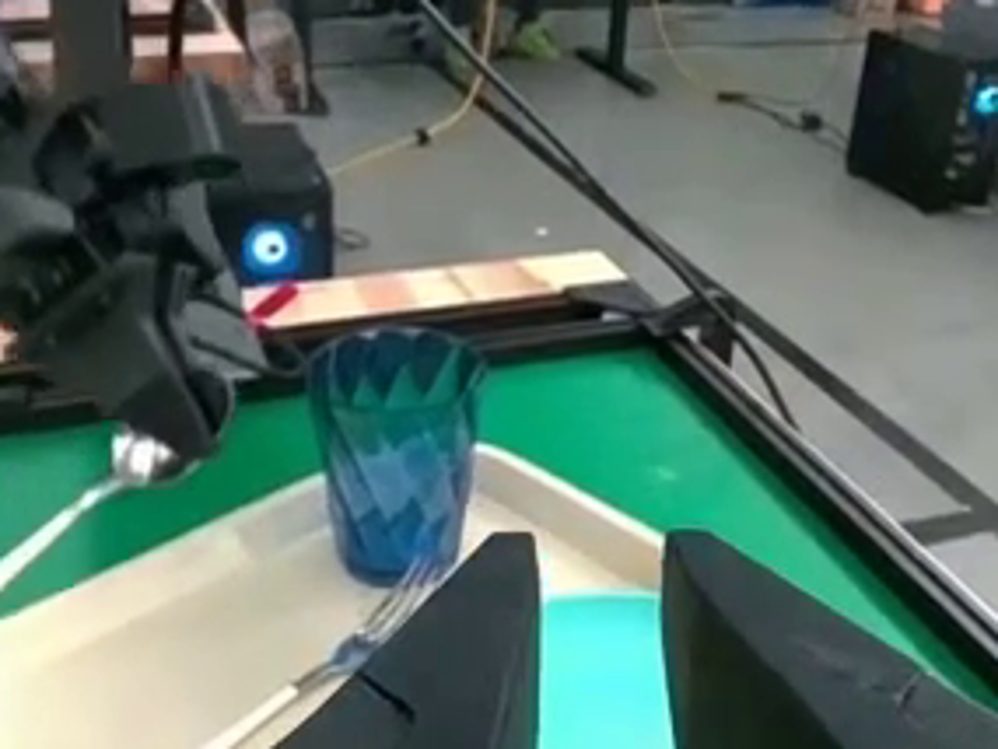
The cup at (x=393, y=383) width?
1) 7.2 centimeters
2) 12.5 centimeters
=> 1
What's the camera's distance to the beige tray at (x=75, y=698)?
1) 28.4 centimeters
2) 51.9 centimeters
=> 2
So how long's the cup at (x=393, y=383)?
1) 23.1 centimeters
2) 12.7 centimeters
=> 2
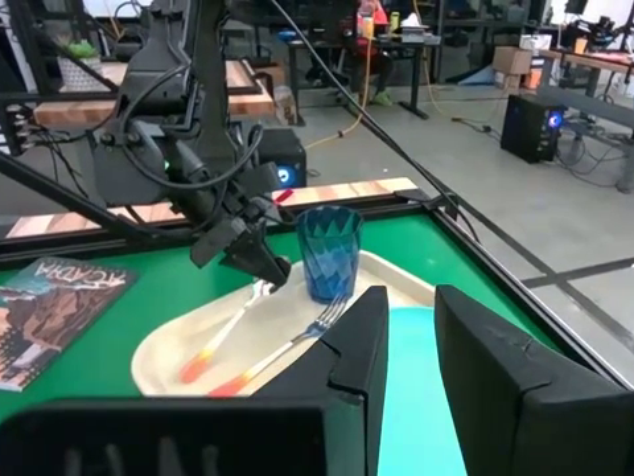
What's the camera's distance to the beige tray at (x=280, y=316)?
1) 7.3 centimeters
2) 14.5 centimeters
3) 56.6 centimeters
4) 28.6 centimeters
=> 3
